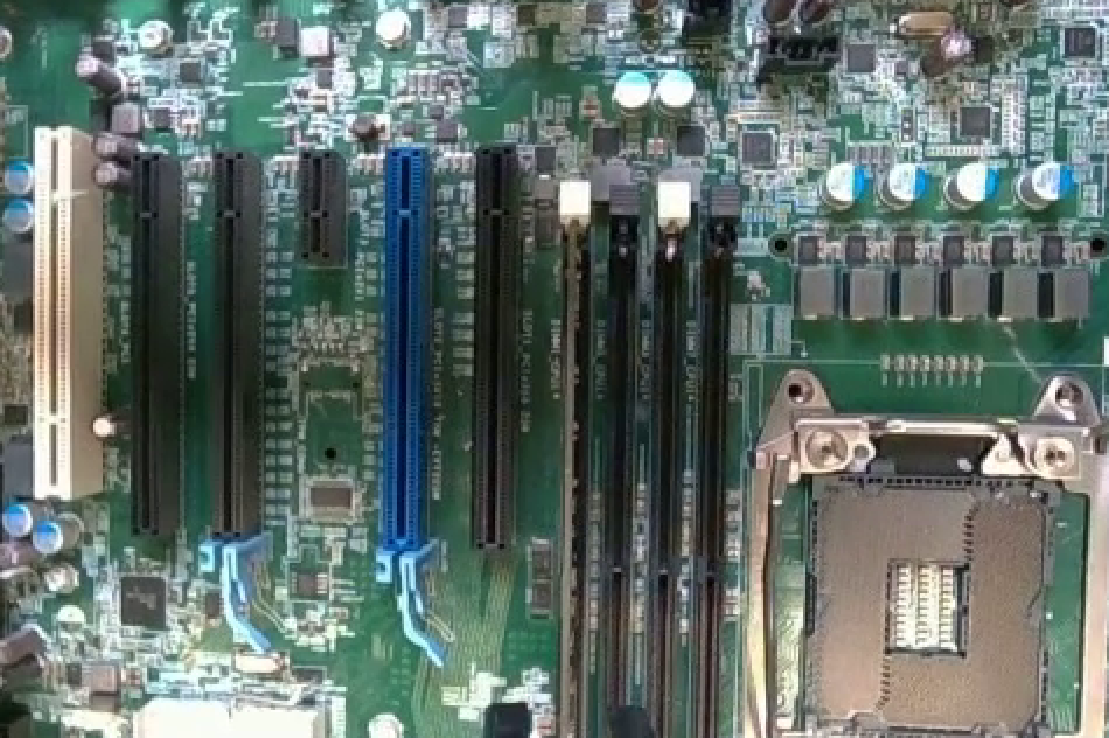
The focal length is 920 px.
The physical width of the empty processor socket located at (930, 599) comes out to 1.9 inches.
